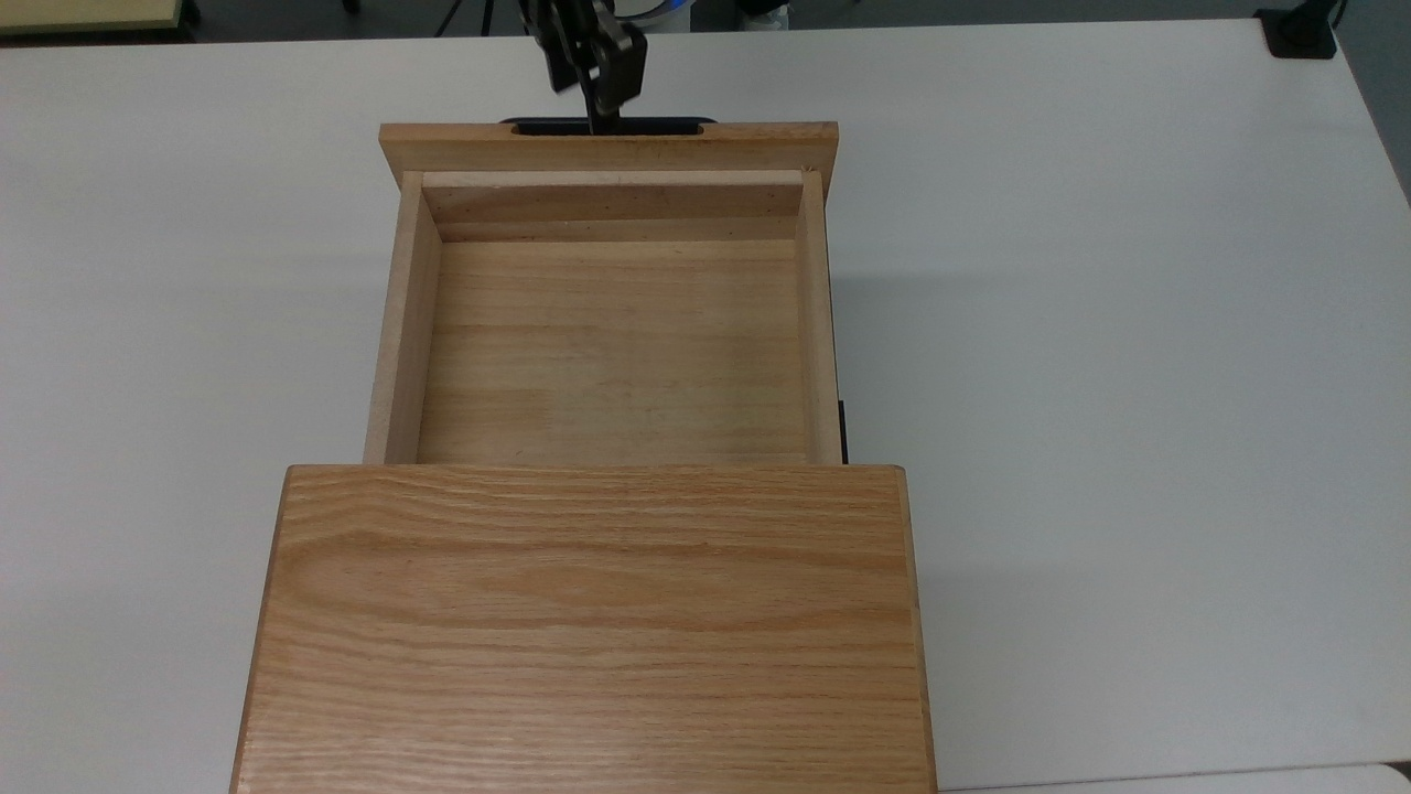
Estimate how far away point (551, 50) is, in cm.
67.1
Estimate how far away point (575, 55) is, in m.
0.62
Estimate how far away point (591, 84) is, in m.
0.63
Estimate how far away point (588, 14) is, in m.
0.58
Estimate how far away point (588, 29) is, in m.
0.59
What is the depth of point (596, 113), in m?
0.66
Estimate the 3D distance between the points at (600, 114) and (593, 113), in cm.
0.5
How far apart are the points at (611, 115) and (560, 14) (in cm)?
8.2
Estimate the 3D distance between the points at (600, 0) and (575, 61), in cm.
4.6
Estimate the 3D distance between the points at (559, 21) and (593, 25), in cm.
2.6
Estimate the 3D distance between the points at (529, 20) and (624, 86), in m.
0.10
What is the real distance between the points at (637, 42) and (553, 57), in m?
0.11
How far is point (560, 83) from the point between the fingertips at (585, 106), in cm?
2.5
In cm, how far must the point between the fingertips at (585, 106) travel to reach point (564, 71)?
2.8
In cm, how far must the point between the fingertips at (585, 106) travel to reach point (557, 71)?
3.0
